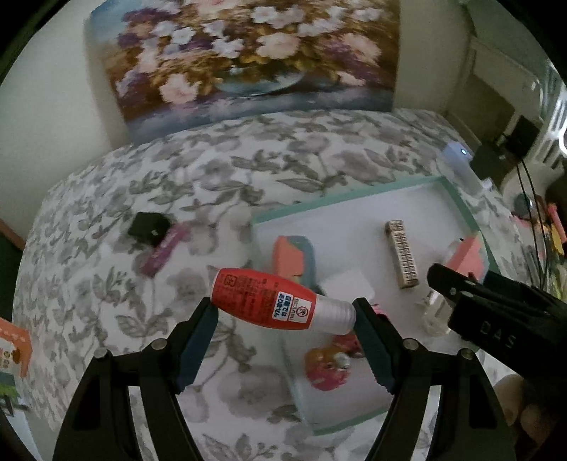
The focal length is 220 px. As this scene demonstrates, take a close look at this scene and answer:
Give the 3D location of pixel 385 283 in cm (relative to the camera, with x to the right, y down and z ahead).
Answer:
(11.2, 4.3, 21.5)

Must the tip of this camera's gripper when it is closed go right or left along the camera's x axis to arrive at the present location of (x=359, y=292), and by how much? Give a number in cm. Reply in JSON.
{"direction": "right", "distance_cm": 7.2}

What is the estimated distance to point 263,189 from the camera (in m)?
0.285

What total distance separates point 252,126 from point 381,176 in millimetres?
246

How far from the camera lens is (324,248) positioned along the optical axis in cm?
23.9

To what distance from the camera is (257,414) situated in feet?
0.546

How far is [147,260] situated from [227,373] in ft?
0.585

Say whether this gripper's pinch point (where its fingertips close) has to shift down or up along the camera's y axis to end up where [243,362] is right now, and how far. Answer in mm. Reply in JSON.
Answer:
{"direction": "down", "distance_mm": 84}

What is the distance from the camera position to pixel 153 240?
245 mm

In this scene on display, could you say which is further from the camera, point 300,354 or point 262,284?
point 300,354

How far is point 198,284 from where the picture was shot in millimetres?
233

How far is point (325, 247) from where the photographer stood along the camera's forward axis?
239 mm

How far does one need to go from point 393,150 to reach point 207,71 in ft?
1.193

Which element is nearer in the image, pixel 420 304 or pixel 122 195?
pixel 420 304

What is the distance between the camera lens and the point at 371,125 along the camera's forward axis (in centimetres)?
34.7

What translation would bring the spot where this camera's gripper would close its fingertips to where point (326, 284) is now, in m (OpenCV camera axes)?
(0.041, 0.002, 0.064)

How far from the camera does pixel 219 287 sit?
10.3cm

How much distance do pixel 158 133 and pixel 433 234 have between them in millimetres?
540

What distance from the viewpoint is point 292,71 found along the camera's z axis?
0.310 meters

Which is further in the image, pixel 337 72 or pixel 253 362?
pixel 337 72

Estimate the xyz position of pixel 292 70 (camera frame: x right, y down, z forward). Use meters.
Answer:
(0.018, -0.319, 0.308)

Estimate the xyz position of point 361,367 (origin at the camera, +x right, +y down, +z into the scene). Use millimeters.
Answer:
(78, 122, 180)

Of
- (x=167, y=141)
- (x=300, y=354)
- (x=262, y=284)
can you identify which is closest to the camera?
(x=262, y=284)

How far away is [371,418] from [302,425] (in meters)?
0.068

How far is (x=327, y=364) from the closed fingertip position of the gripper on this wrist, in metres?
0.080

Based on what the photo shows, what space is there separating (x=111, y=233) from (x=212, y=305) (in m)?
0.304

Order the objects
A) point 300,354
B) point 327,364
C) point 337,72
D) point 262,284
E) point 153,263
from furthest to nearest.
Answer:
point 337,72, point 153,263, point 300,354, point 327,364, point 262,284
